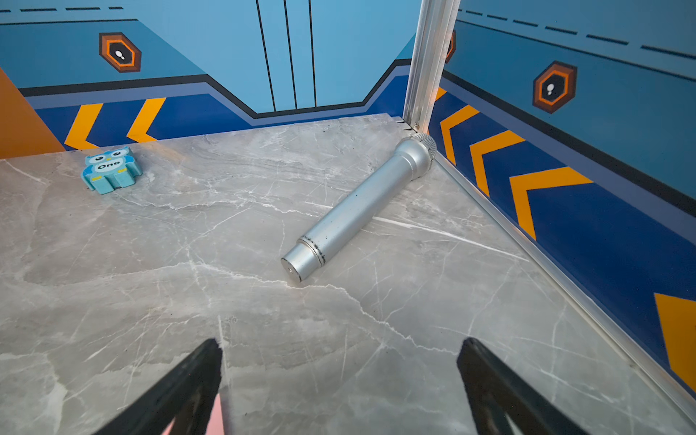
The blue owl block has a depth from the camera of 11.8 inches.
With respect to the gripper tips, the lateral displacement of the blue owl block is 11.2 inches to the left.
